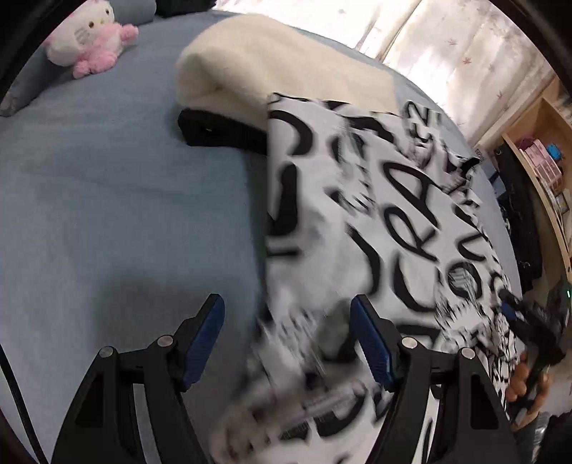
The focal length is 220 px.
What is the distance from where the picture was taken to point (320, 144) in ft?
0.478

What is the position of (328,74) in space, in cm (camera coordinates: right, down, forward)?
(4.7, -18.0, 18.3)

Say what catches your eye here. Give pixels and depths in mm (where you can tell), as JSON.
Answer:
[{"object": "plush toy", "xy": [89, 39]}, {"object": "printed jacket", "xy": [375, 214]}, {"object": "cream folded garment", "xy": [279, 61], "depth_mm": 153}]

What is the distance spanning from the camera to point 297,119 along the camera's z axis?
0.143 m

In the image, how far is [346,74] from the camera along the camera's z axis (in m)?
0.201

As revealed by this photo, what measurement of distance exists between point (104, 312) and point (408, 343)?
0.548ft

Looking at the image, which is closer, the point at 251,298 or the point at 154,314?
the point at 154,314

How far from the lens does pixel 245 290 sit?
0.150 m

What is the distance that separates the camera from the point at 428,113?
1.127 ft

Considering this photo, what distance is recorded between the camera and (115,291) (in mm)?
112

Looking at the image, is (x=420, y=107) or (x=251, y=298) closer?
(x=251, y=298)

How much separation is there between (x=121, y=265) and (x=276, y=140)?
0.140 meters

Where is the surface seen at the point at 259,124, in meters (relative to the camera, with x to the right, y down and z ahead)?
(-0.024, -0.107, 0.178)

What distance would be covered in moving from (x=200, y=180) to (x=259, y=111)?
78 mm

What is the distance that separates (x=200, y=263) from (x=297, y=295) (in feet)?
0.233

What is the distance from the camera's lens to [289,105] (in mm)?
143

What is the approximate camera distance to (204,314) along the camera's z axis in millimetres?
93

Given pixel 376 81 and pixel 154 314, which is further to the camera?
pixel 376 81
